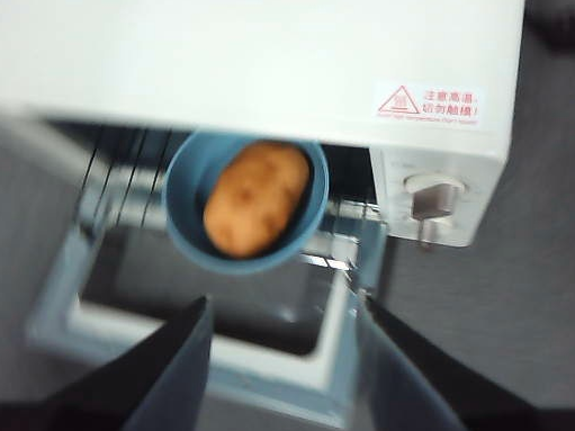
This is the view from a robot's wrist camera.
### If this photo were cut into a left photo and a right photo, which one, right or left, would the blue bowl located at x=177, y=216 mostly be missing from?
[A] left
[B] right
[B]

### If y coordinates were measured upward from the bottom edge of the photo, which of the potato located at x=255, y=197 or the oven located at x=236, y=32 would have the larger y?
[A] the oven
[B] the potato
[A]

### Which way must the camera pan, right or left, for the blue bowl located at x=177, y=216 to leave the frame without ever passing the middle?
[A] right
[B] left
[A]

